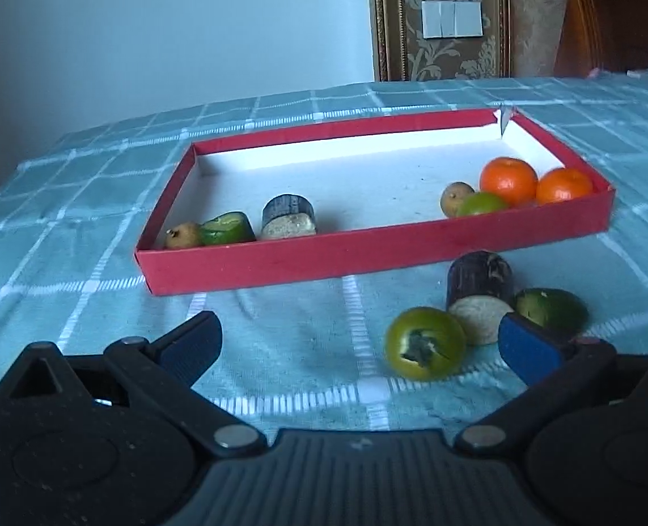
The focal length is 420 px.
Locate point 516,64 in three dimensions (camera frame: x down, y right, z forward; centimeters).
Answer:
(-55.3, 54.0, 100.5)

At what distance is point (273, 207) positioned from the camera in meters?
0.25

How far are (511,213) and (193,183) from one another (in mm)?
262

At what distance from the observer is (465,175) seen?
1.108 ft

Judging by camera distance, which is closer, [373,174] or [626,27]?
[373,174]

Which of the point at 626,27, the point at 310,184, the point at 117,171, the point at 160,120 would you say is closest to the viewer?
the point at 310,184

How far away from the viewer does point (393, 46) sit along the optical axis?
818 mm

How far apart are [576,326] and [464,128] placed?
0.27 metres

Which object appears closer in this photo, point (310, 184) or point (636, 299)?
point (636, 299)

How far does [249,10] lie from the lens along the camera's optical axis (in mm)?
759

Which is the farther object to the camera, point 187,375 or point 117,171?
point 117,171

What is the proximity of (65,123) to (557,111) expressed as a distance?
92.0 centimetres

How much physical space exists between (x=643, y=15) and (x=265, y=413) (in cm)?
162.5

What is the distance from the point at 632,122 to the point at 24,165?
0.89 meters

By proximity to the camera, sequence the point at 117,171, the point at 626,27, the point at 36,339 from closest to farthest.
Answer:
the point at 36,339
the point at 117,171
the point at 626,27

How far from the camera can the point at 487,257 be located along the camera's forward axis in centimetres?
19.4

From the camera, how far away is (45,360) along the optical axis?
0.267 ft

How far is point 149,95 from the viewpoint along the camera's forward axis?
0.79 metres

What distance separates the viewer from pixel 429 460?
5.8 centimetres

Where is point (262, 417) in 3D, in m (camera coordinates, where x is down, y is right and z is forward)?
(0.067, -0.027, 0.174)

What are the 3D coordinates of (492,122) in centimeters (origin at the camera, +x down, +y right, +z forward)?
(-14.0, 16.9, 38.4)

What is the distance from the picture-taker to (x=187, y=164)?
1.154 feet

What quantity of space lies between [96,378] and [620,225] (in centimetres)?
32.2
